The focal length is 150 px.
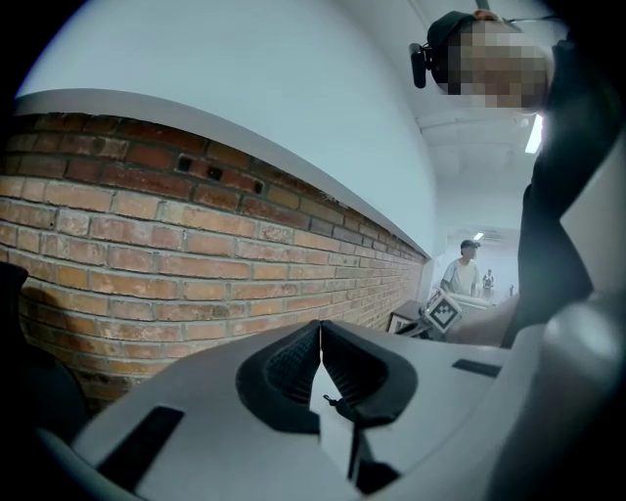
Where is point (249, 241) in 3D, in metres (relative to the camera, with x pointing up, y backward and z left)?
(0.024, -0.385, 0.177)

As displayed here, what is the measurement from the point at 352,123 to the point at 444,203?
3.03m

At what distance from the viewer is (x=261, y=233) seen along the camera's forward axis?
0.41m

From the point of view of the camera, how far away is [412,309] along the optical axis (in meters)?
1.41

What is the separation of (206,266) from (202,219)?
4.51 inches

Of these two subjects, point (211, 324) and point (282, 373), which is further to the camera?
point (211, 324)

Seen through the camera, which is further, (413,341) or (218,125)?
(218,125)

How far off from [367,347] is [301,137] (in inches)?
15.16

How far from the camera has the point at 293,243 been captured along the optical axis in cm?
48.2

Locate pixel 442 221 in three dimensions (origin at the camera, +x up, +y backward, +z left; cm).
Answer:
(53.1, -224.3, -240.8)

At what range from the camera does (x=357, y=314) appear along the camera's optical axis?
83.5 cm

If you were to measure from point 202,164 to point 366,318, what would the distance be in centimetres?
112.8

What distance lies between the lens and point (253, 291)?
40.5 cm

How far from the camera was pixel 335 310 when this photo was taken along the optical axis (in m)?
0.68

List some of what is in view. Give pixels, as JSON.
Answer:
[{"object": "person", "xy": [464, 270]}]

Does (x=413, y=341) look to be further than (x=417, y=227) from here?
No

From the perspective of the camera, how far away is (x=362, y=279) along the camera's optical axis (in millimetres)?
816

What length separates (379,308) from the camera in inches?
42.03
